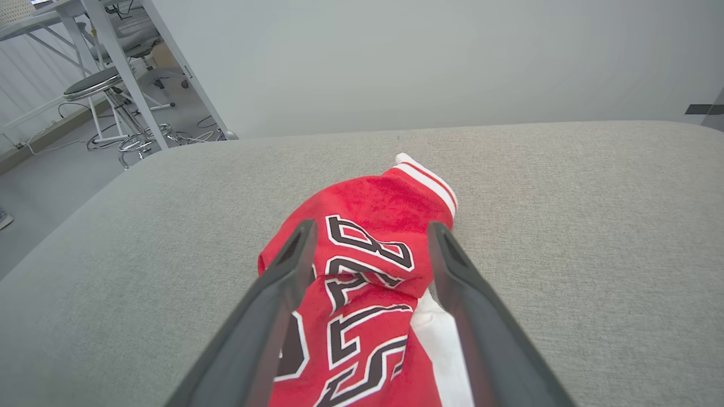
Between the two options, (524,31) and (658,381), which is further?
(524,31)

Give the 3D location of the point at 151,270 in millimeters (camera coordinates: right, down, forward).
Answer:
(-258, 84, 333)

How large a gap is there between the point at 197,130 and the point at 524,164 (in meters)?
1.809

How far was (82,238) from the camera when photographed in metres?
0.422

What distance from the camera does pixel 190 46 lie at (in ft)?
2.345

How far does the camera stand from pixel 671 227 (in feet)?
0.796

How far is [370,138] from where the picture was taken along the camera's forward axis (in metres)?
0.463

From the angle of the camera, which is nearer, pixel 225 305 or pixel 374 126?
pixel 225 305

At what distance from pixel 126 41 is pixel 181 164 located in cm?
233.3

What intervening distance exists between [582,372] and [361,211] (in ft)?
0.627

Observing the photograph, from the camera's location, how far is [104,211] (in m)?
0.468

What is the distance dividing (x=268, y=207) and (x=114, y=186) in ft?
1.350

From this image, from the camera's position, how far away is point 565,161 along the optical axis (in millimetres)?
329

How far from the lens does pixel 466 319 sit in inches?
2.85

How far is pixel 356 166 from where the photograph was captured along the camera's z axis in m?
0.398

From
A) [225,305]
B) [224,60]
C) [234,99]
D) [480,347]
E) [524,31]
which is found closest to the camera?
[480,347]

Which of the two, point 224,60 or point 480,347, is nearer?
point 480,347

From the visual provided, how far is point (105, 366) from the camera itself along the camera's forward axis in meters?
0.266

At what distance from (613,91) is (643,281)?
1.525ft

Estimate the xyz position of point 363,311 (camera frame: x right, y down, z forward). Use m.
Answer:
(0.001, 0.072, 0.182)

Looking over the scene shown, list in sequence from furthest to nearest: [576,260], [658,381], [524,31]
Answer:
[524,31] → [576,260] → [658,381]

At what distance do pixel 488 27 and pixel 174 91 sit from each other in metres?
2.797

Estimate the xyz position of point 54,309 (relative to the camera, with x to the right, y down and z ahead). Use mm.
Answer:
(-392, 137, 331)
